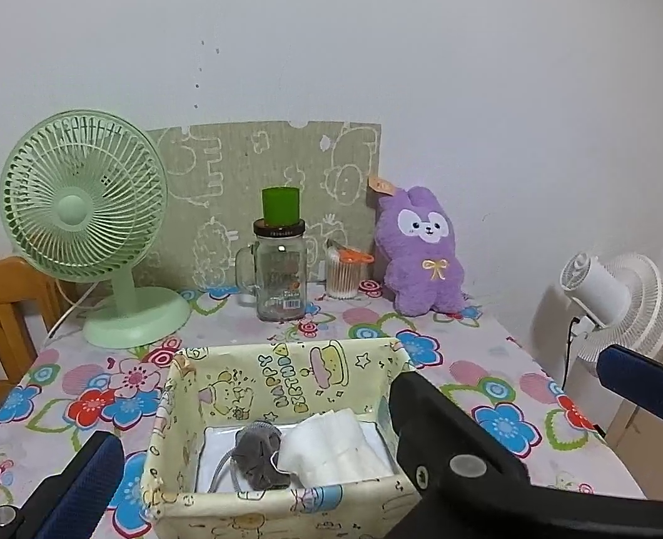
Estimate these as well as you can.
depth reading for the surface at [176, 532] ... 0.169 m
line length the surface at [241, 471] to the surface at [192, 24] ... 0.616 m
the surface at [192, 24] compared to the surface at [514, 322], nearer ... the surface at [192, 24]
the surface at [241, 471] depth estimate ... 0.269 m
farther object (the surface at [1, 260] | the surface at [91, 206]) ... the surface at [1, 260]
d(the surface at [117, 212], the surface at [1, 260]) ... 0.390 m
